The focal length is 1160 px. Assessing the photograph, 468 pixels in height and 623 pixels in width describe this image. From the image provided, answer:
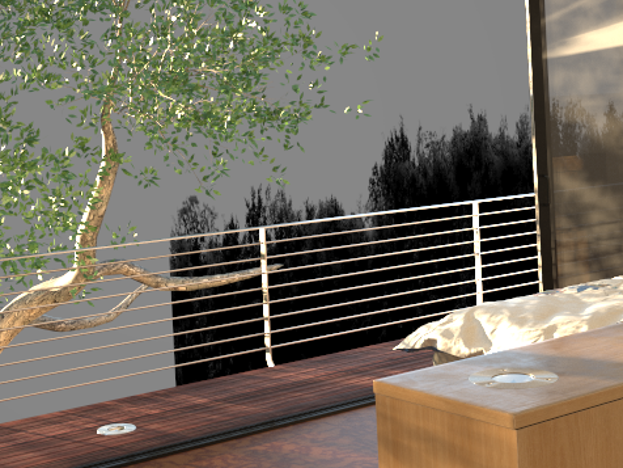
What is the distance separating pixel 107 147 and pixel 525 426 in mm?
9654

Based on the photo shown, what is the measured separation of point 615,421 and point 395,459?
1.14ft

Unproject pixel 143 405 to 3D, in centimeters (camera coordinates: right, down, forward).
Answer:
(-82, 83, 575)

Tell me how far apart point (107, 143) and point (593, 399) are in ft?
31.4

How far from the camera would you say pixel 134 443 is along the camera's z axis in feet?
16.8

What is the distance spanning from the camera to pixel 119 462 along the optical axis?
4835mm

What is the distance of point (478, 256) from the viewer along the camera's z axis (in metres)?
7.47

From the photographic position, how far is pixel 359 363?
643 centimetres

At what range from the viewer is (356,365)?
6402 mm

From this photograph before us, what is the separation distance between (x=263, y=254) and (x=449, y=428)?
4724 mm

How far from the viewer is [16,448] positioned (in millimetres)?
5115

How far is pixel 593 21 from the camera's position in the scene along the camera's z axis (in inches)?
253

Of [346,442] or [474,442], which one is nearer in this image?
[474,442]

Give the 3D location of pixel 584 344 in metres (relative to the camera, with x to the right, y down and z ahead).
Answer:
(0.49, 0.19, 2.10)

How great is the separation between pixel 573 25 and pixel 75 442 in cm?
343

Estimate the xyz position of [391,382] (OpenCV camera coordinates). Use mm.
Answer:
(128, 234, 1884)

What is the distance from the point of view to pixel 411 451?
6.07 feet

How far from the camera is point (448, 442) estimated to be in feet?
5.83

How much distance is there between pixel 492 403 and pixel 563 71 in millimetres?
4851
